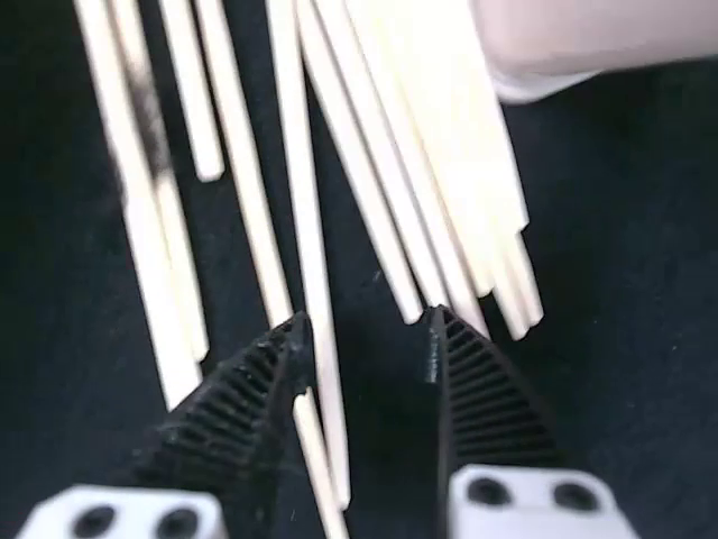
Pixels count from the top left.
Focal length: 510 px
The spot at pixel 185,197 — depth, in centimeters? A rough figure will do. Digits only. 13
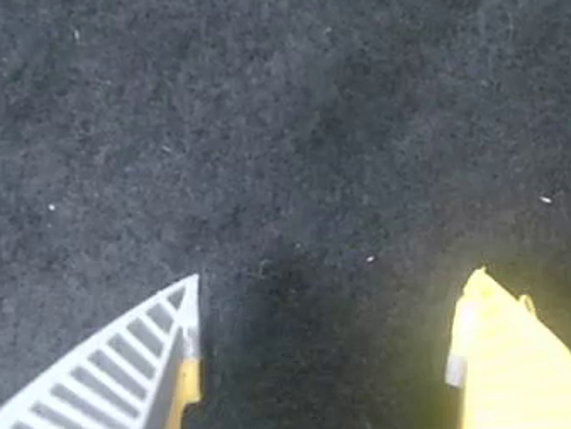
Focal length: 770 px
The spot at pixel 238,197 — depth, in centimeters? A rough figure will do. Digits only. 14
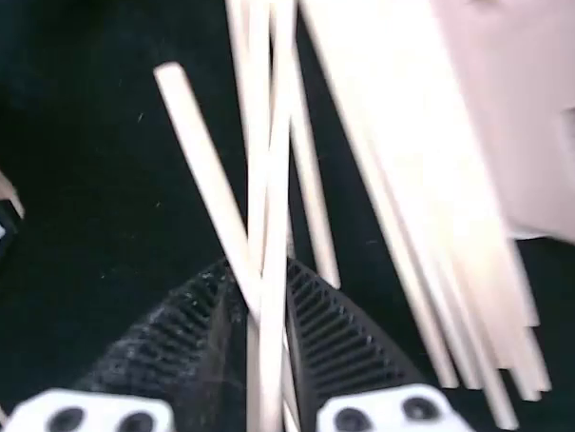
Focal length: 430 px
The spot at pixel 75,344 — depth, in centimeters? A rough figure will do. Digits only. 17
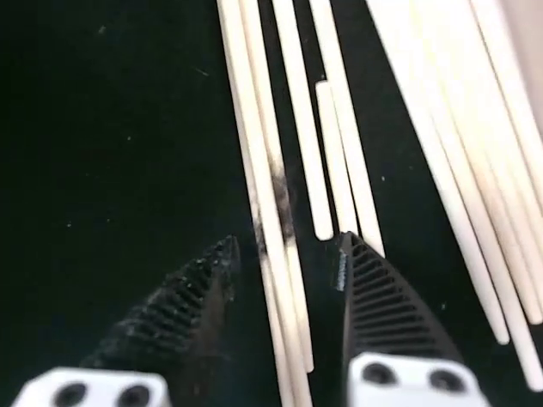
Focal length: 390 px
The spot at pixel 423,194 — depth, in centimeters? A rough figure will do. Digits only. 13
